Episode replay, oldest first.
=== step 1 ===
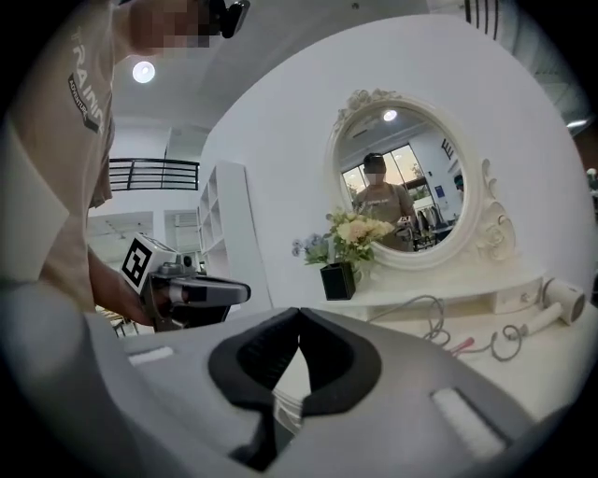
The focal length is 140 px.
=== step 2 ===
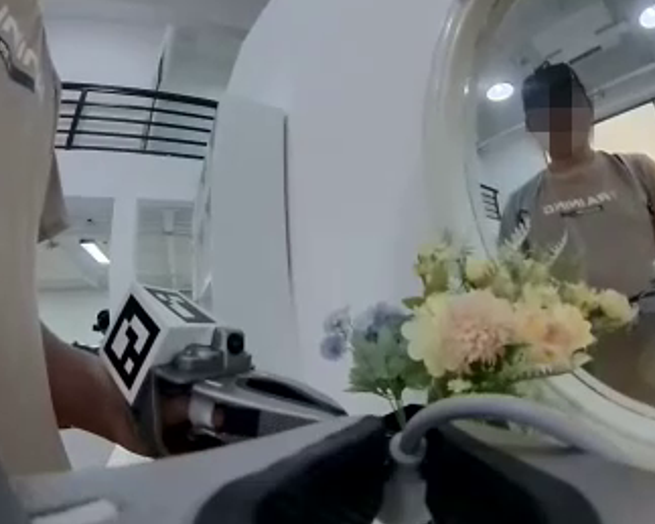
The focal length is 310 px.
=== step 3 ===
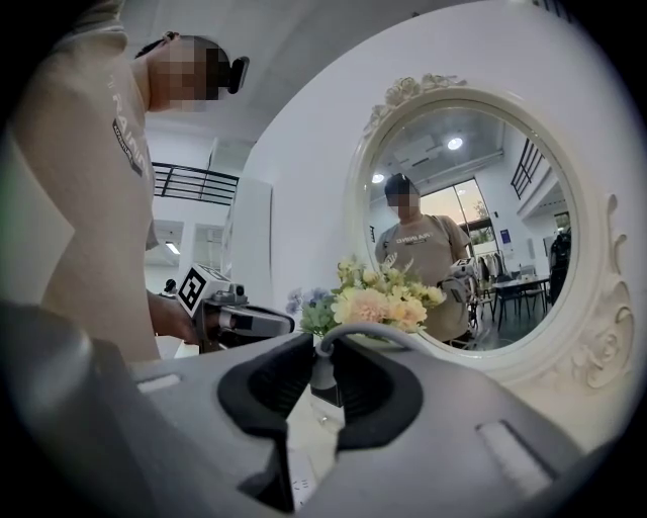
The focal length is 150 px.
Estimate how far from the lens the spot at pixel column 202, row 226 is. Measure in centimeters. 259.5
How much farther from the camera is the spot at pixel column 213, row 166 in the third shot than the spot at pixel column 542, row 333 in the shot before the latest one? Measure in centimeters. 278.1
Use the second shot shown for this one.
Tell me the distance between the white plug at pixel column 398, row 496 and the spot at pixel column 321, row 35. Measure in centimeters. 116.7
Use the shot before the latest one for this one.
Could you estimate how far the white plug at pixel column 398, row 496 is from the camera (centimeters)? 9.7
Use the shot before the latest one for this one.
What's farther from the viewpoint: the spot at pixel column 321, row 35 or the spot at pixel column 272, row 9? spot at pixel column 272, row 9
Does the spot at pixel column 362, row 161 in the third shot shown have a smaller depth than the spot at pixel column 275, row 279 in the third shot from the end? Yes
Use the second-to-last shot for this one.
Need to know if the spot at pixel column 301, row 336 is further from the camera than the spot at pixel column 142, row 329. Yes
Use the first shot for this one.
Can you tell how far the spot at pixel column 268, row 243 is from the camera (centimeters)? 99.2
